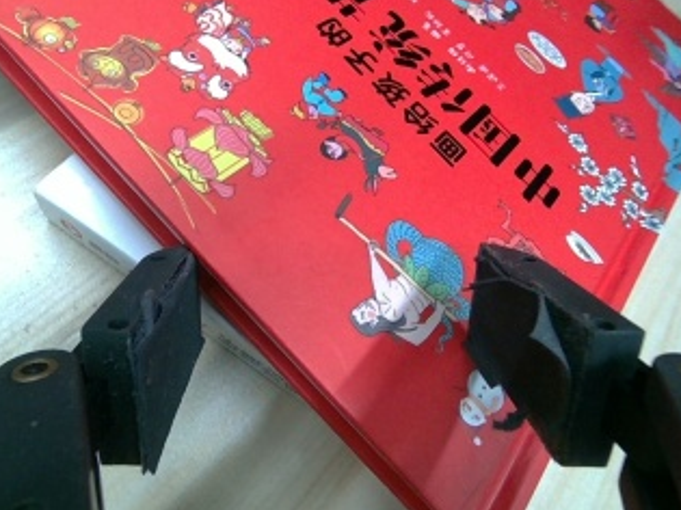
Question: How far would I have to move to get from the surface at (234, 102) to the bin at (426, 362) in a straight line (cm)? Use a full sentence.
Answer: I can't see the bin here.

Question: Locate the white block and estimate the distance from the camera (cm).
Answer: (83, 210), 9.1 cm

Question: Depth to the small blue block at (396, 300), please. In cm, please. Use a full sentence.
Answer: I don't see a small blue block.

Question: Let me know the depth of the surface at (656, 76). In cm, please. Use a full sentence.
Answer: The range from the camera to the surface at (656, 76) is 19.7 cm.

